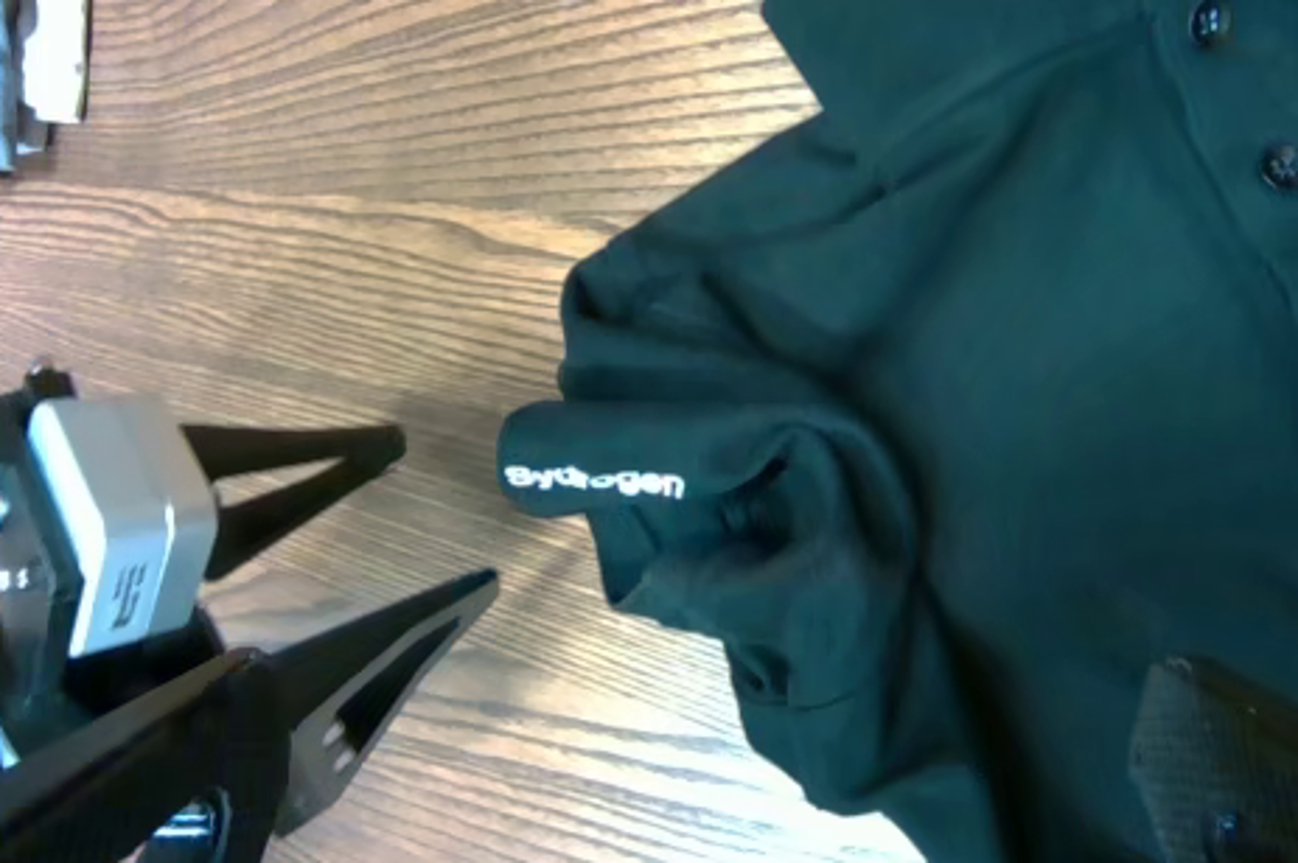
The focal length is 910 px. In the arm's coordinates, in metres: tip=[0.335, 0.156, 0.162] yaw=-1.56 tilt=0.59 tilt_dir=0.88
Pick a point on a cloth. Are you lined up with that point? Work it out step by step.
Cloth: at (1086, 382)
Spot straight below the gripper: (1002, 463)
Offset right in the image: about 0.021 m
Offset up in the image: about 0.023 m
Image right, in the arm's axes = (cos(yaw), sin(yaw)) = (cos(-1.56), sin(-1.56)) = (0.011, -1.000)
Image up, in the arm's axes = (-sin(yaw), cos(yaw)) = (1.000, 0.011)
Move = offset right * image right + offset up * image up = 0.021 * (0.011, -1.000) + 0.023 * (1.000, 0.011) = (0.023, -0.021) m
Target = tip + move = (0.335, 0.156) + (0.023, -0.021) = (0.358, 0.135) m
Length of the move = sqrt(0.023^2 + (-0.021)^2) = 0.031 m
Lined up (within 0.02 m)? 0.031 >= 0.02, so no
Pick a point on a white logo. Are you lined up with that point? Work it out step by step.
White logo: at (643, 483)
Spot straight below the gripper: (1002, 463)
Offset right in the image: about -0.090 m
Offset up in the image: about -0.007 m
Image right, in the arm's axes = (cos(yaw), sin(yaw)) = (cos(-1.56), sin(-1.56)) = (0.011, -1.000)
Image up, in the arm's axes = (-sin(yaw), cos(yaw)) = (1.000, 0.011)
Move = offset right * image right + offset up * image up = -0.090 * (0.011, -1.000) + (-0.007) * (1.000, 0.011) = (-0.008, 0.090) m
Target = tip + move = (0.335, 0.156) + (-0.008, 0.090) = (0.327, 0.246) m
Length of the move = sqrt((-0.008)^2 + 0.090^2) = 0.090 m
Lined up (within 0.02 m)? 0.090 >= 0.02, so no
